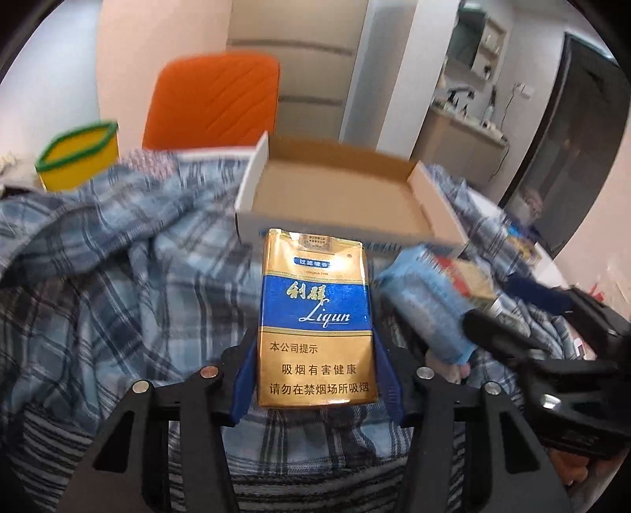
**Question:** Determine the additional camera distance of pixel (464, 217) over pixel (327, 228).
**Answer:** 8.6 cm.

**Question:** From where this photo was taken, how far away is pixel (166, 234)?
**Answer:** 20.8 cm.

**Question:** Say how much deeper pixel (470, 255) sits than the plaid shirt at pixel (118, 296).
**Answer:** 11.5 cm.

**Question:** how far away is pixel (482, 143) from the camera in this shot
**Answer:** 116.3 cm.

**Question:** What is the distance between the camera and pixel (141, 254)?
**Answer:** 16.7 cm.

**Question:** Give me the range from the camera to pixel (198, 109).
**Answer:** 45.6 cm.

